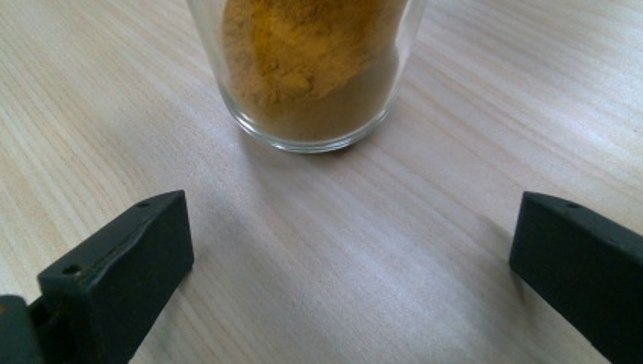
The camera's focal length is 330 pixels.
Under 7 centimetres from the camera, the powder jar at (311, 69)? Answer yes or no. No
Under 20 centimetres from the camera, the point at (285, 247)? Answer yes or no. Yes
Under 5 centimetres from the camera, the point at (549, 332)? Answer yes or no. No
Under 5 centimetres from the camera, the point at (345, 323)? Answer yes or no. No
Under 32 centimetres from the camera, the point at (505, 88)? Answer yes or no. Yes
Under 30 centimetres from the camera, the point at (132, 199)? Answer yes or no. Yes
